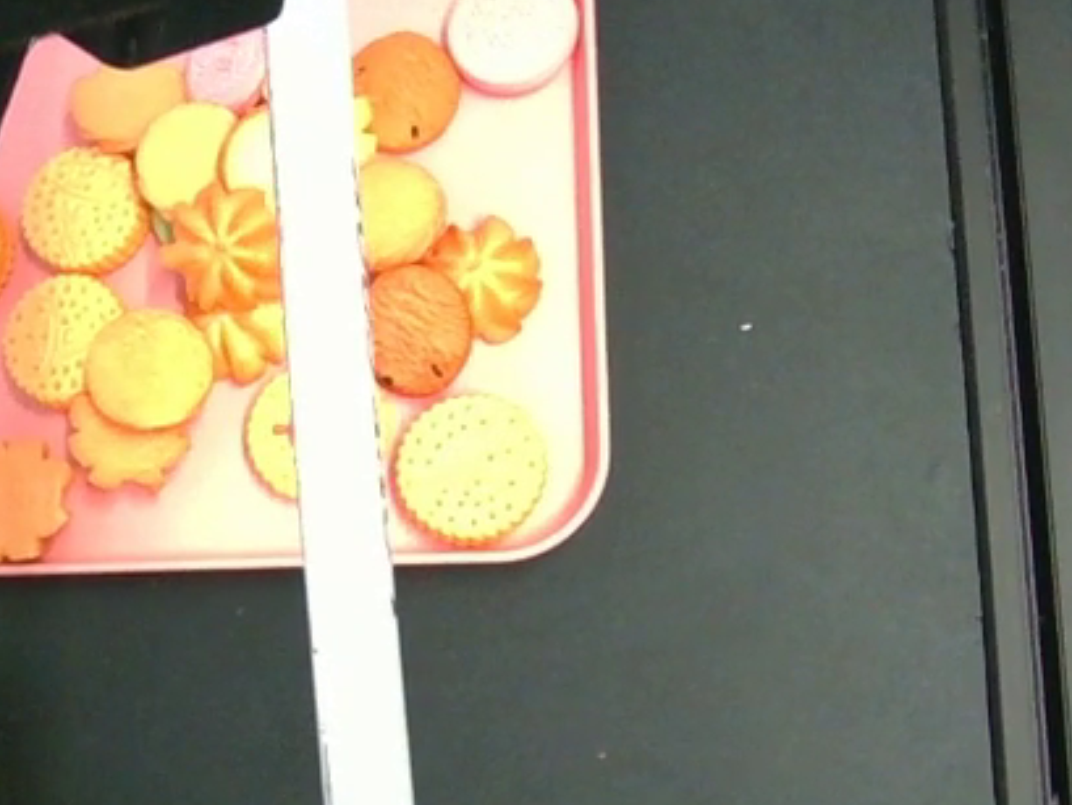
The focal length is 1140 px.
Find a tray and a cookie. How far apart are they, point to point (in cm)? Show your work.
Tray: at (210, 525), depth ~ 38.2 cm
Cookie: at (420, 315), depth ~ 36.9 cm
Difference across the image ~ 9.7 cm
Depth difference = 38.2 - 36.9 = 1.3 cm
Distance = sqrt(difference across the image**2 + depth difference**2) = sqrt(9.7**2 + 1.3**2) = 9.8 cm
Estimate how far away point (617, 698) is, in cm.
35.3
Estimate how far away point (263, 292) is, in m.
0.378
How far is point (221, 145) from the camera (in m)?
0.381
